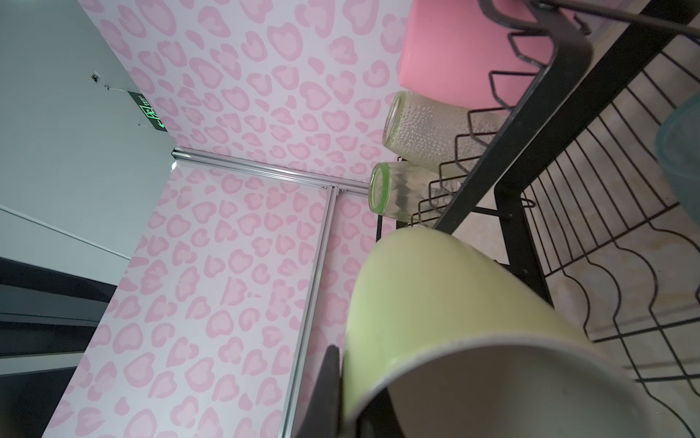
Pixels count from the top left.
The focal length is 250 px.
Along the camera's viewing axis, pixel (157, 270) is 71.8 cm out.
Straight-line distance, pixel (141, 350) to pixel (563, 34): 91.9 cm.
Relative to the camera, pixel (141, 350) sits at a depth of 63.8 cm.
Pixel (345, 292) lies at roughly 73.5 cm from the camera.
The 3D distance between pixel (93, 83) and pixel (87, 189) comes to 62.3 cm.
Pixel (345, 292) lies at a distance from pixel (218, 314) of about 36.1 cm.
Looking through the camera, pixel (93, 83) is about 151.6 cm away.
